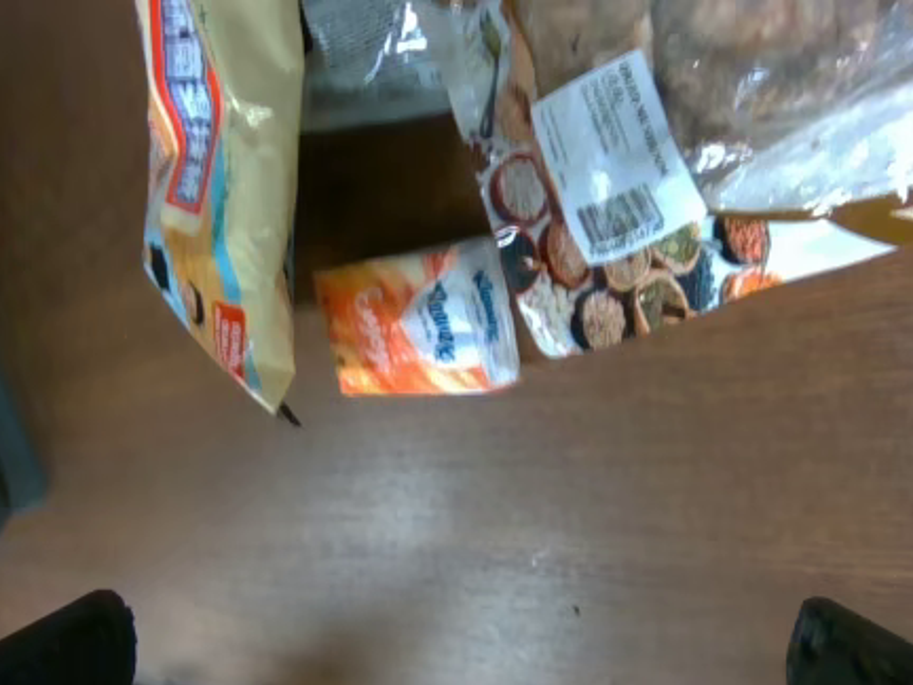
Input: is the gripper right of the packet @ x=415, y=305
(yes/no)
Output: yes
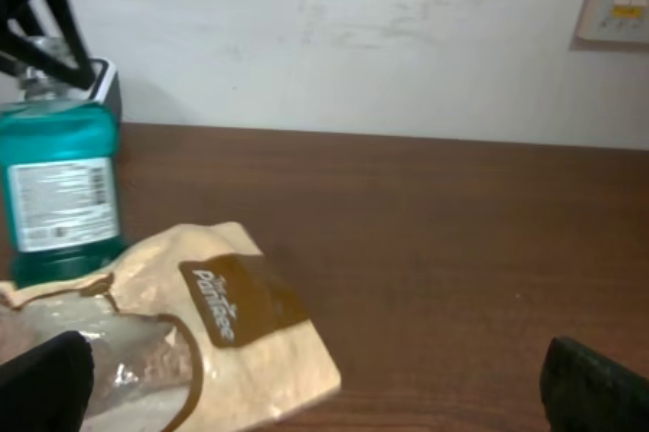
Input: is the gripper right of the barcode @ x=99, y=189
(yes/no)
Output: yes
